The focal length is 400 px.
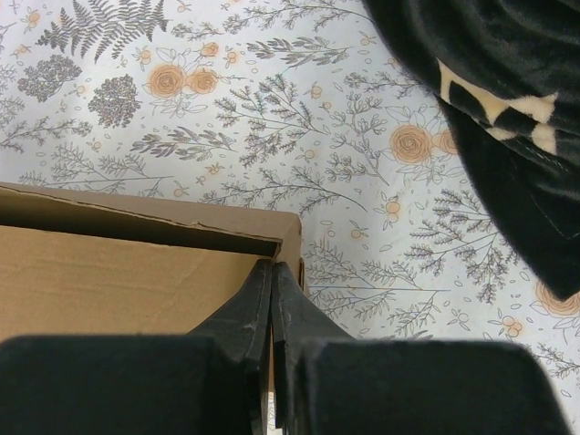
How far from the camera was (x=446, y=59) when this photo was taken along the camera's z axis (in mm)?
352

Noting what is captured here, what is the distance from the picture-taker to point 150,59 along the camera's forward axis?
427 mm

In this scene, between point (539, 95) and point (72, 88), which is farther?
point (72, 88)

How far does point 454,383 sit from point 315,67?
0.414 meters

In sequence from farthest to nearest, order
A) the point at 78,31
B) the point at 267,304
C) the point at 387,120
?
the point at 78,31, the point at 387,120, the point at 267,304

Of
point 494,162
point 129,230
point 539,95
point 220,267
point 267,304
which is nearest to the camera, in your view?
point 267,304

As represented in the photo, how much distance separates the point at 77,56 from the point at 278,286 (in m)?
0.448

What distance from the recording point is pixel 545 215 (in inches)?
13.90

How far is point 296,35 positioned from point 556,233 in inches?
12.38

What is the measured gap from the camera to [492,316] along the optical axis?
1.127 feet

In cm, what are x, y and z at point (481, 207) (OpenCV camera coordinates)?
(17.5, -0.9, 36.5)

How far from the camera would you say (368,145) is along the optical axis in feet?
1.268

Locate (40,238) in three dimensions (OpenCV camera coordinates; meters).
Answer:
(-0.129, 0.011, 0.197)

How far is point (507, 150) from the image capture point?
0.362 metres

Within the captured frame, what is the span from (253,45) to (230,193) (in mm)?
166

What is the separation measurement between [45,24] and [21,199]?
0.360 m

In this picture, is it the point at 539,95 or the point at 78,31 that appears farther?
the point at 78,31

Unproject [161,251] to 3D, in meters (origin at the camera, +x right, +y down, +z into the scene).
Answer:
(-0.063, 0.017, 0.190)

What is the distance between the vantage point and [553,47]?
0.288m

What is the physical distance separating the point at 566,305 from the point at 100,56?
0.523 metres

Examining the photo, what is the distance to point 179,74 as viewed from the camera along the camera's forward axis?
42.0 cm

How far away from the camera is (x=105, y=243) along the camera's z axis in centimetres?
19.5

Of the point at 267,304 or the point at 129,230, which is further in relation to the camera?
the point at 129,230
